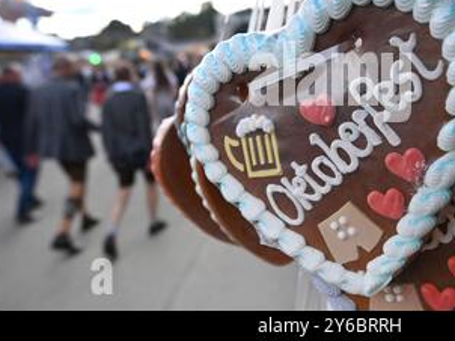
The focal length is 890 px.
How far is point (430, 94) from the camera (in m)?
0.477
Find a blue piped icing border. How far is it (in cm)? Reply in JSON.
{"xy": [303, 33], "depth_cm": 49.0}
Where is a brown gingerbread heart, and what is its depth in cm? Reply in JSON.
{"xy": [360, 124], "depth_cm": 49.6}
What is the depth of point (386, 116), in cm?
48.8
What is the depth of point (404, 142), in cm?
49.0
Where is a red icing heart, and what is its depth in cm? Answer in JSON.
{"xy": [407, 163], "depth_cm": 49.3}
